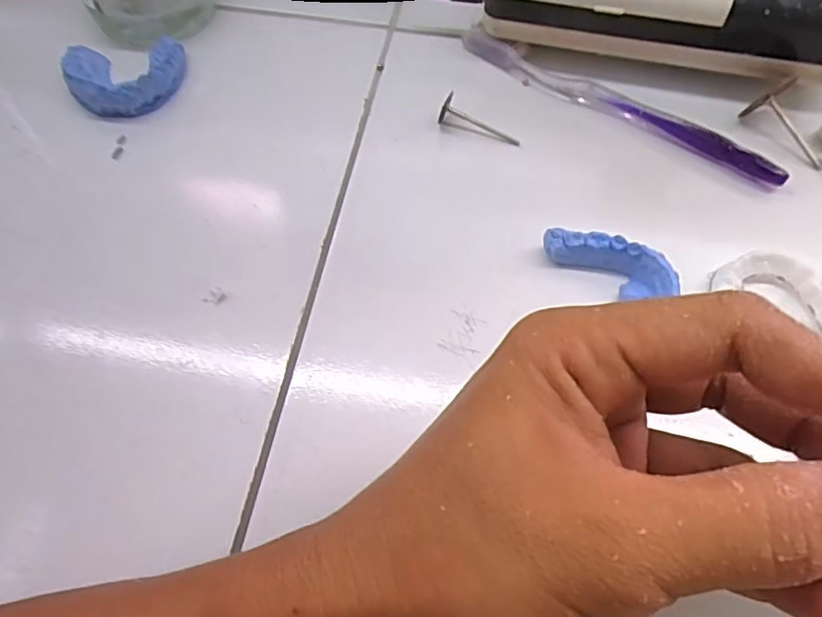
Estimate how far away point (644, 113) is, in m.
0.30
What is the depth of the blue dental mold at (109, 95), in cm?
31.8
